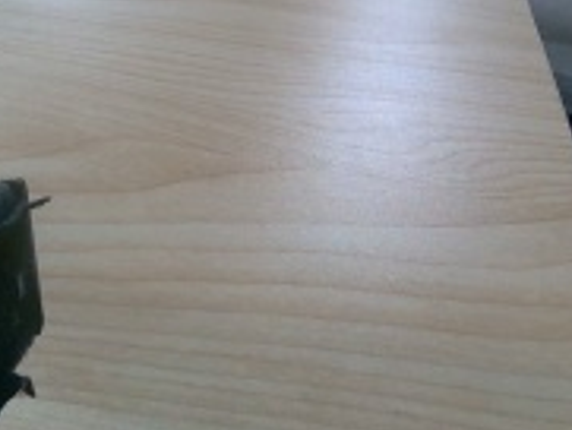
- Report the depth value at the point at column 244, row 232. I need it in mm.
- 177mm.
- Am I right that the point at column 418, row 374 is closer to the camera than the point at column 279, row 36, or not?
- Yep.
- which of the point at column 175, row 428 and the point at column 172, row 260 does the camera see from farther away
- The point at column 172, row 260.
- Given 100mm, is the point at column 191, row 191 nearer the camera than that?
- Nope.
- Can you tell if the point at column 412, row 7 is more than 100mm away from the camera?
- Yep.
